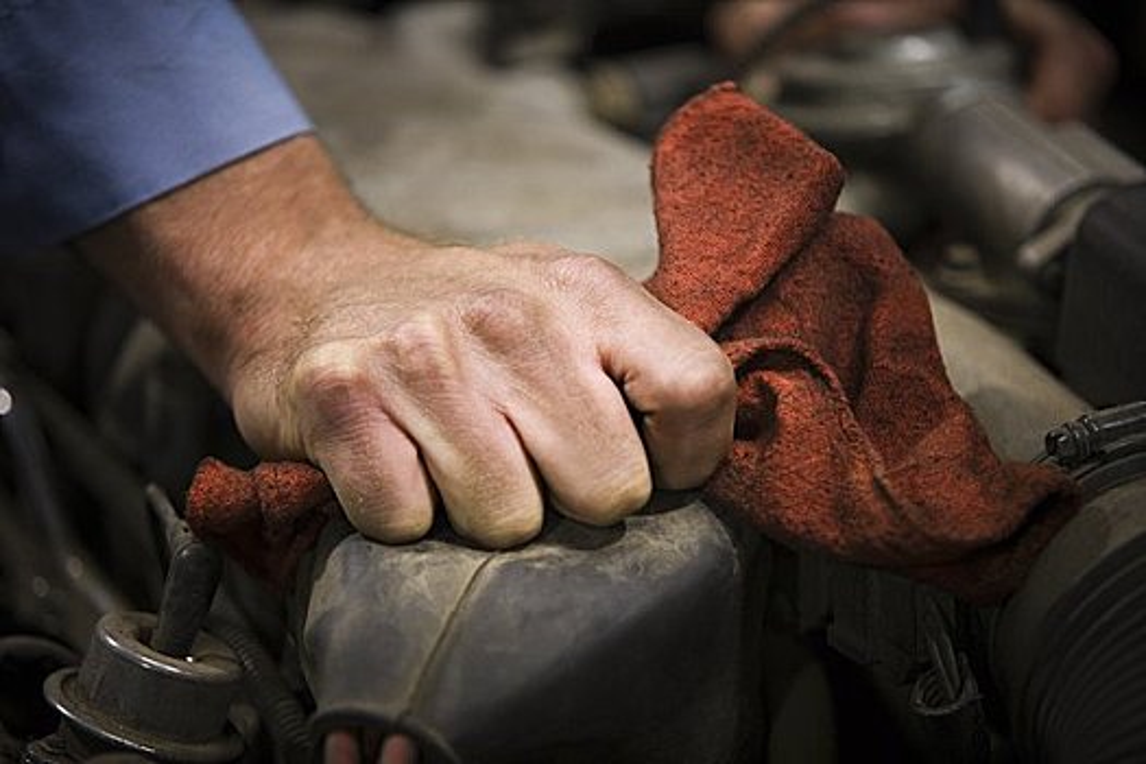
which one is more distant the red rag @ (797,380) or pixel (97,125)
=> pixel (97,125)
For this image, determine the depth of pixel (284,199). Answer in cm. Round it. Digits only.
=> 66
